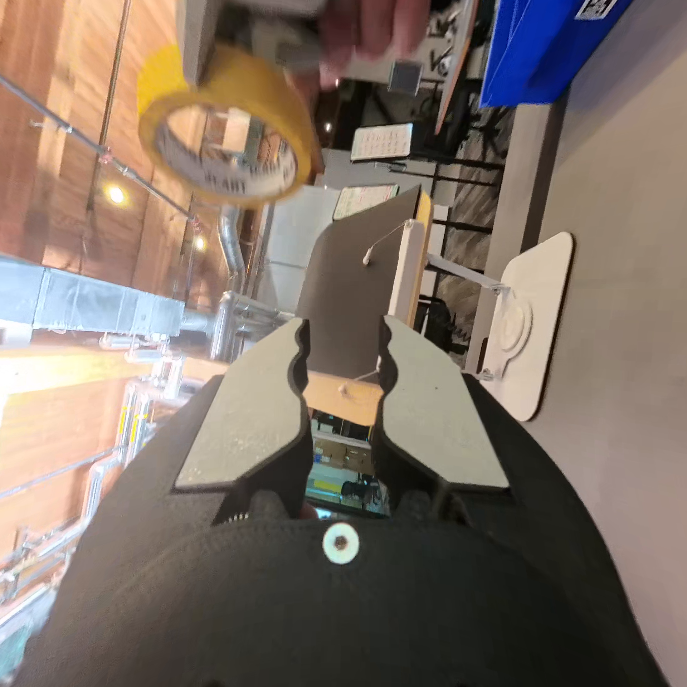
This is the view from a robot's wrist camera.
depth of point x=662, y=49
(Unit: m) 0.249
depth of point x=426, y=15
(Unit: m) 0.161
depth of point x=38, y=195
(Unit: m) 1.771
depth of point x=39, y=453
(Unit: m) 2.437
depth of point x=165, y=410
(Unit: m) 3.522
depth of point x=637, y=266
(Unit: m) 0.232
